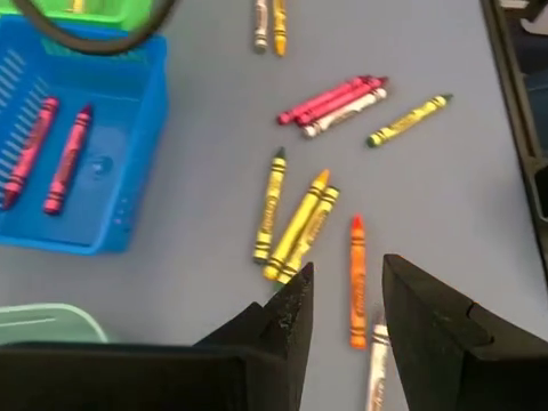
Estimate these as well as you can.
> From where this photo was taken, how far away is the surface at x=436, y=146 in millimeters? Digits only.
291
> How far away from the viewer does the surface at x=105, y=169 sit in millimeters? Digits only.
279
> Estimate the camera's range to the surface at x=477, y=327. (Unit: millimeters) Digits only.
61
